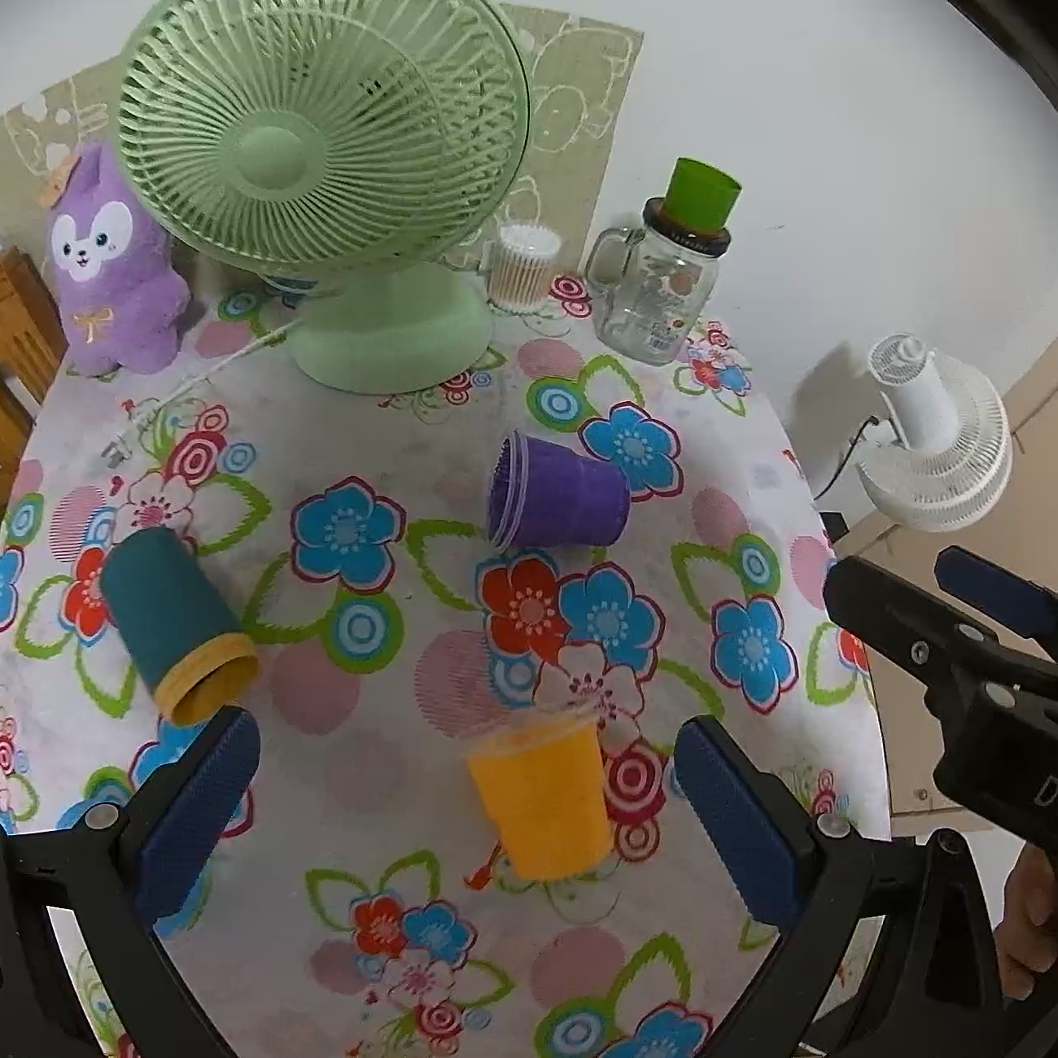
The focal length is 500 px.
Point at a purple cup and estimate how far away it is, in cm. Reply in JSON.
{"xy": [547, 497], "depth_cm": 26.8}
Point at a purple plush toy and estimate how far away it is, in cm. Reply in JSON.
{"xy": [122, 303], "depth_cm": 29.5}
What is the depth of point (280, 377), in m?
0.37
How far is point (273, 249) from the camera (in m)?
0.21
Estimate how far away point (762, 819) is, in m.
0.07
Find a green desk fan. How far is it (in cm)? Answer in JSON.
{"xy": [330, 170], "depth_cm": 16.1}
